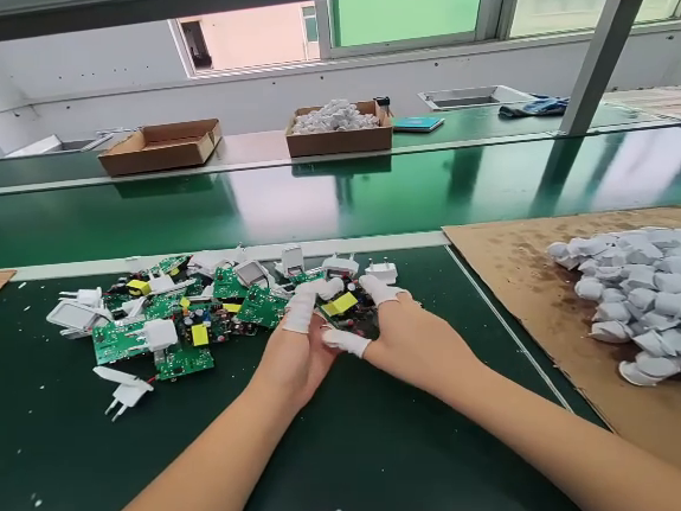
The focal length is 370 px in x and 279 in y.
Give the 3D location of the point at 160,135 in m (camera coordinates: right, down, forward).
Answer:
(-0.581, -0.514, 1.090)

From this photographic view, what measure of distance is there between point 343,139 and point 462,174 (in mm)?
2442

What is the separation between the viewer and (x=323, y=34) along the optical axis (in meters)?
1.818

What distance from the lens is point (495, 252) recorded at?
19.66 inches

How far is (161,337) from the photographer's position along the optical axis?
330 mm

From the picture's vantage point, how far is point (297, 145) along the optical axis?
0.849 m

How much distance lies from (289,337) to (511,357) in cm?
20.8

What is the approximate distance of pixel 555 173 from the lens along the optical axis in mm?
976

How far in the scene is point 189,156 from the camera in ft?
2.806

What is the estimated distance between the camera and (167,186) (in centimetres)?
93.8

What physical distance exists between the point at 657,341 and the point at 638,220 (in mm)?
316

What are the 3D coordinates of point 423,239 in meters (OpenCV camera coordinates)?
(0.109, -0.031, 0.521)

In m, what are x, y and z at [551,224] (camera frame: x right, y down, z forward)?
(0.289, -0.061, 0.558)

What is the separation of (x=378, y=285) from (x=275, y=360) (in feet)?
0.381

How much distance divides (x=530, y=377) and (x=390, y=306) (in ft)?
0.488

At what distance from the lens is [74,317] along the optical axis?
0.350 metres

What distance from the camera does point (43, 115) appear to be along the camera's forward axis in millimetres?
2199
